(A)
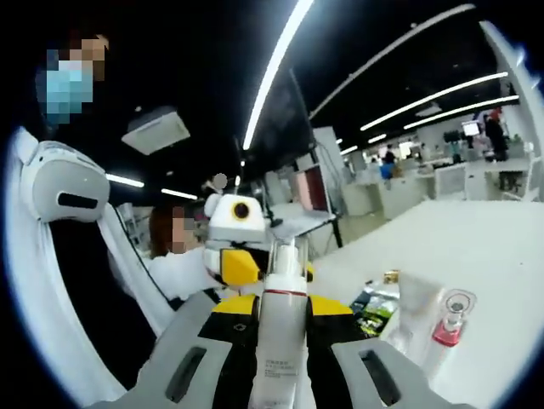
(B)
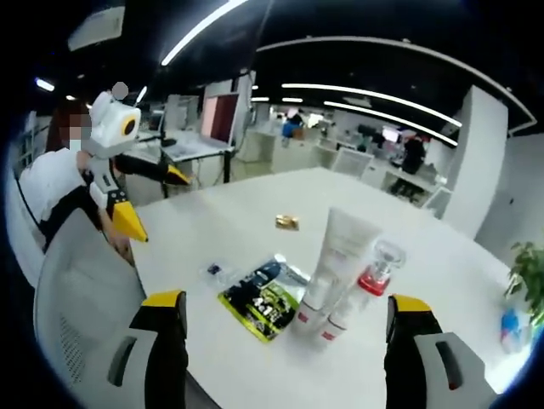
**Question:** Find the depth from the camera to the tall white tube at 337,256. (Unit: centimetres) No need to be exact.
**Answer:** approximately 19cm

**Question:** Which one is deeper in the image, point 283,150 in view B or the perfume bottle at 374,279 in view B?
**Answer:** point 283,150 in view B

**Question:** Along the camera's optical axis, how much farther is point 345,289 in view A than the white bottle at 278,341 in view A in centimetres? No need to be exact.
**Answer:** approximately 37cm

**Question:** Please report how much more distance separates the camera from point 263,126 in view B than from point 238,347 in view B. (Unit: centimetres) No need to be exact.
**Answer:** approximately 314cm

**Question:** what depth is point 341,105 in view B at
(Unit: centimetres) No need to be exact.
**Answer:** approximately 381cm

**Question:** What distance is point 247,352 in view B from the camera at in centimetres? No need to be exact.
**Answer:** approximately 19cm

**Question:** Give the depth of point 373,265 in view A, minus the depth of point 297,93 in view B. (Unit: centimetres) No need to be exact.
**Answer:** -357cm

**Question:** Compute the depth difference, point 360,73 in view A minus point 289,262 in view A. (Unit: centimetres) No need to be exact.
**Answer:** approximately 209cm

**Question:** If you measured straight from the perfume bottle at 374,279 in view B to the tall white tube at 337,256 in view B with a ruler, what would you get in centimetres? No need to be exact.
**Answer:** approximately 5cm

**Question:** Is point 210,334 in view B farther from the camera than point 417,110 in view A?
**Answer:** no

